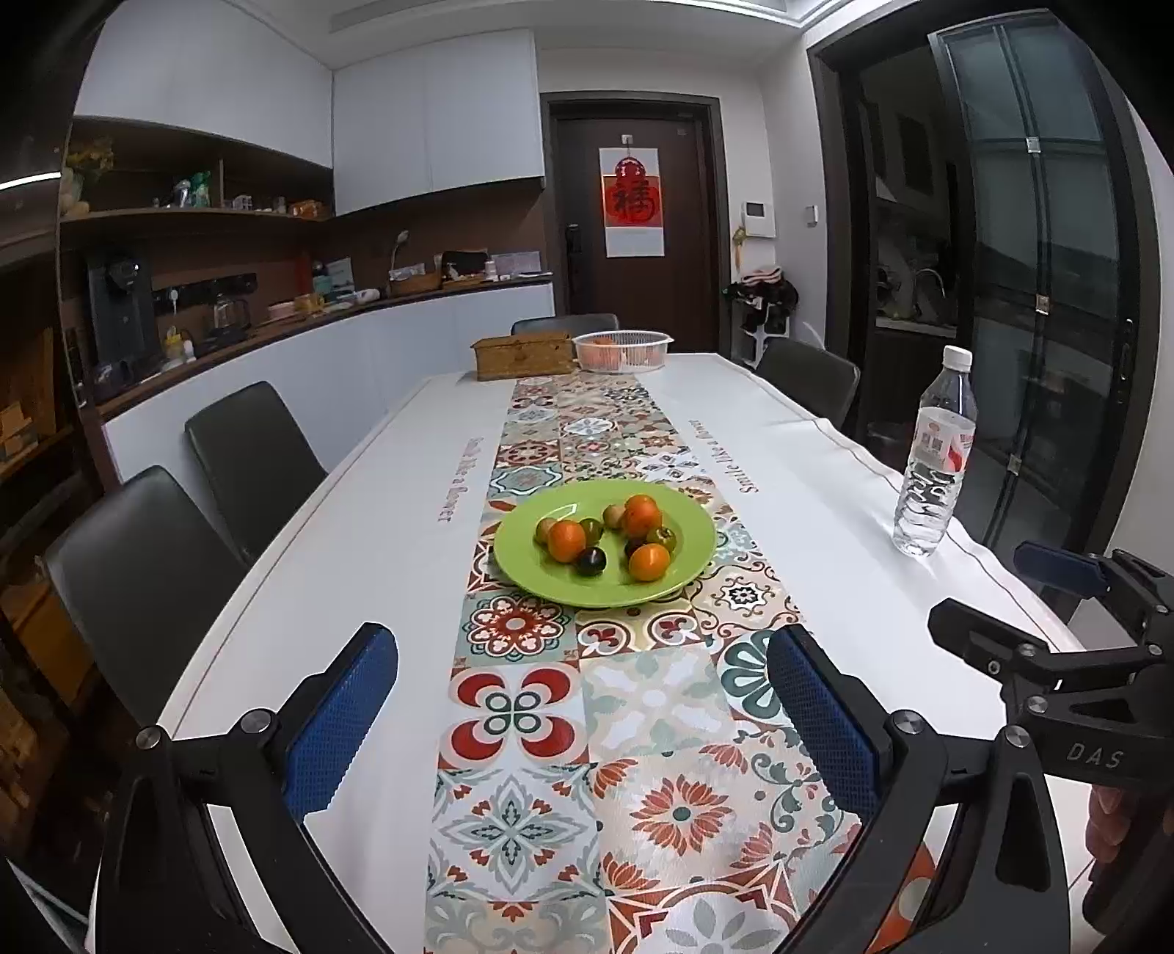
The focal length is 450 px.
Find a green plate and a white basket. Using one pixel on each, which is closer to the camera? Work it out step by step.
Green plate: at (523, 561), depth ≈ 41.5 cm
White basket: at (609, 352), depth ≈ 108.2 cm
Depths: 41.5 < 108.2
Closer to the camera: green plate
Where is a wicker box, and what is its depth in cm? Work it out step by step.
Pixel: (515, 356)
Edge pixels: (476, 360), (572, 351)
Size in pixels = √((572 − 476)² + (360 − 351)²) = 96 px
True size ≈ 24.7 cm
Distance = focal length × true size / size in pixels = 450 × 24.7 / 96 = 115.8 cm
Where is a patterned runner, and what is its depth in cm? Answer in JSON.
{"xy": [629, 789], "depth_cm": 22.6}
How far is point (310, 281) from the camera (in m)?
1.874
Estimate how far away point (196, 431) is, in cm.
72.9
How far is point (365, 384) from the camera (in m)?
1.777
